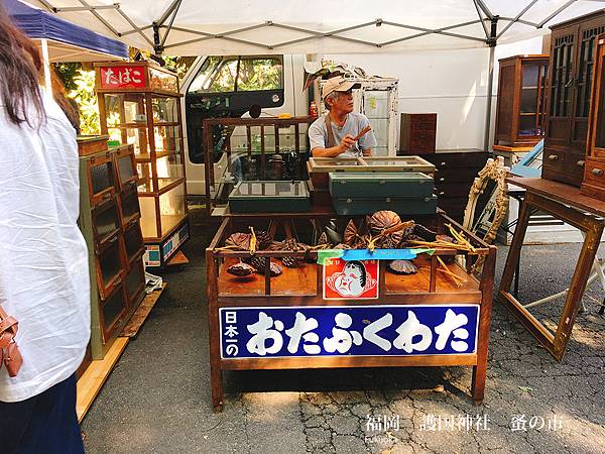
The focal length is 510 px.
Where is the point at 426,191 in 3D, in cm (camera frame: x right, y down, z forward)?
(69, -20, 283)

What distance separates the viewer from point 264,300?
2.58 metres

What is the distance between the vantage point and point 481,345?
2.65 meters

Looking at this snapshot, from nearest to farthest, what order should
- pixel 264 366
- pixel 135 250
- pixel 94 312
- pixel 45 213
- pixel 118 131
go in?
pixel 45 213, pixel 264 366, pixel 94 312, pixel 135 250, pixel 118 131

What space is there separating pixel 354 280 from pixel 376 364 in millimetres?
469

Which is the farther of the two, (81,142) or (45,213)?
(81,142)

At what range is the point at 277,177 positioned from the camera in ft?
18.9

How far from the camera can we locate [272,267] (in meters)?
2.94

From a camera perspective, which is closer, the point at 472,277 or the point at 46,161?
the point at 46,161

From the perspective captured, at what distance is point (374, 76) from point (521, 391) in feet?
14.9

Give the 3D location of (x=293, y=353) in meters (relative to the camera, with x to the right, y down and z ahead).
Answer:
(-0.04, 0.66, 2.63)

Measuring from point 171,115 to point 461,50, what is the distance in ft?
12.8

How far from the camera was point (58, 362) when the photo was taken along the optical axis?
125cm

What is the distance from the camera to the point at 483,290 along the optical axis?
2609 millimetres

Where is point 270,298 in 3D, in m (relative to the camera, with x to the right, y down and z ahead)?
(-0.16, 0.36, 2.58)

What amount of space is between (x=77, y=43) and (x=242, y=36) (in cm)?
305

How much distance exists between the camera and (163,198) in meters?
5.22

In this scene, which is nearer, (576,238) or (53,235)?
(53,235)

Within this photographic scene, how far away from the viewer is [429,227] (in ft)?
10.8

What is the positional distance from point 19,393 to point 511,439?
7.41ft

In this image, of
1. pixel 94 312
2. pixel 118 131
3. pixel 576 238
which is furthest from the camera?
pixel 576 238

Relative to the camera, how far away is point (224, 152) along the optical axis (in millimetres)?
5855

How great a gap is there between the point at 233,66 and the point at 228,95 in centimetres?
41
